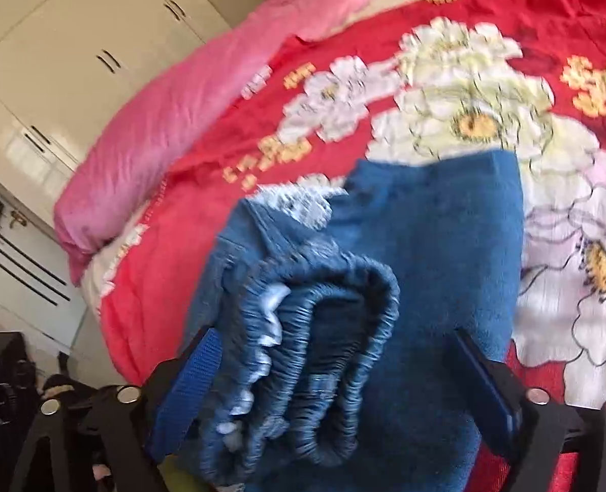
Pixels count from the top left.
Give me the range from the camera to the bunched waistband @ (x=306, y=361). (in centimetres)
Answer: 11.5
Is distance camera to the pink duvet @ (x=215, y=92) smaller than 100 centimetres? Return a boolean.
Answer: True
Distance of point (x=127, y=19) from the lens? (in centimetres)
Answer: 170.0
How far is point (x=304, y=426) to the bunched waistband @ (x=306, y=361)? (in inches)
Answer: 1.0
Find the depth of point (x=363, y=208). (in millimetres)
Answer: 166
